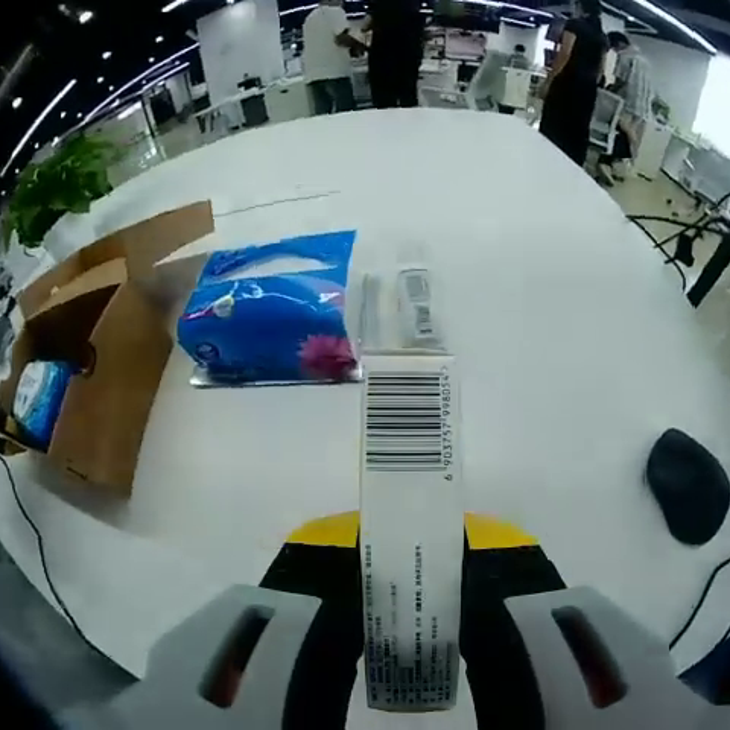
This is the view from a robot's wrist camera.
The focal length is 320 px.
Looking at the barcode at x=402, y=434, how wide is it?

19mm

